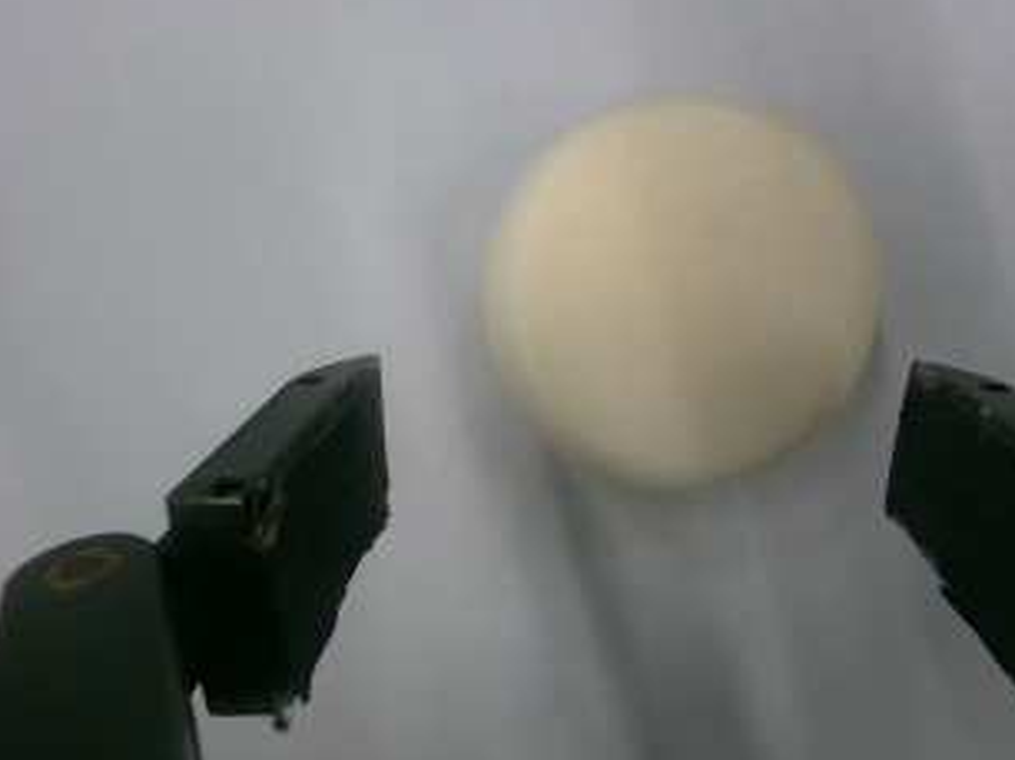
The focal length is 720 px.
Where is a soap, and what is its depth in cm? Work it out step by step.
Location: (681, 277)
Edge pixels: (485, 293), (877, 293)
Size in pixels = 877 - 485 = 392 px
True size ≈ 6.3 cm
Distance from the camera = focal length * true size / size in pixels = 720 * 6.3 / 392 = 11.6 cm
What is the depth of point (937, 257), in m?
0.149
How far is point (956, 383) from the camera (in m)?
0.084
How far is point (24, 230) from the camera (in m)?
0.147
